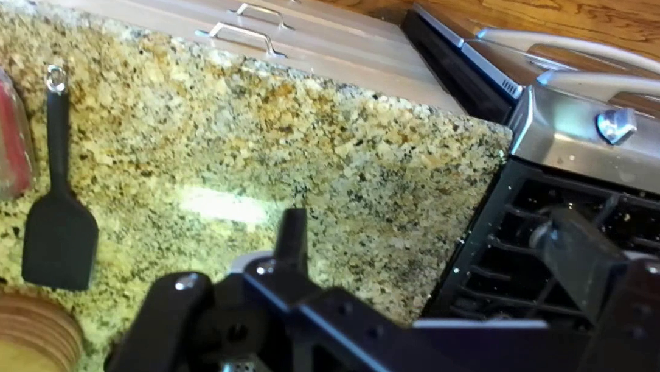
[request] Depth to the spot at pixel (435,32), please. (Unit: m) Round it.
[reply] 1.14 m
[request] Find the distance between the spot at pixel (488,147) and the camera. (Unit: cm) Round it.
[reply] 62 cm
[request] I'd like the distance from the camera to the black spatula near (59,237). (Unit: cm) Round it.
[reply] 66 cm
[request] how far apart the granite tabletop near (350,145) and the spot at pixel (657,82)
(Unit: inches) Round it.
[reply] 19 in
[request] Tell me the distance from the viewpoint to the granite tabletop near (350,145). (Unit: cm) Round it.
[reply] 61 cm
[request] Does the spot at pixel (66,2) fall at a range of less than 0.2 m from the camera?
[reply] no
